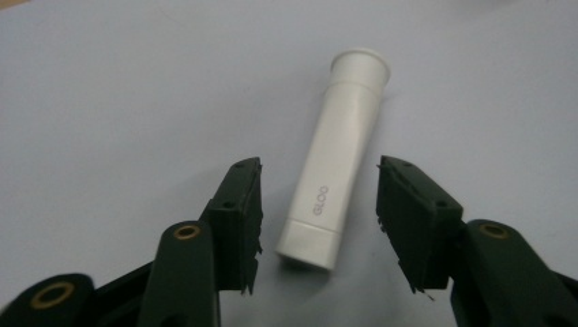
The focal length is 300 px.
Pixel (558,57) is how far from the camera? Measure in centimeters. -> About 15.2 cm.
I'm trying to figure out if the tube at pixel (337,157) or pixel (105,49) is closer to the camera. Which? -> Looks like the tube at pixel (337,157).
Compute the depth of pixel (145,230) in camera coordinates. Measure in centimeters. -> 12.2 cm, roughly.
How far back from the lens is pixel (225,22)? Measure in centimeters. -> About 18.2 cm from the camera.
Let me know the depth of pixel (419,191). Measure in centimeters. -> Close to 7.4 cm.
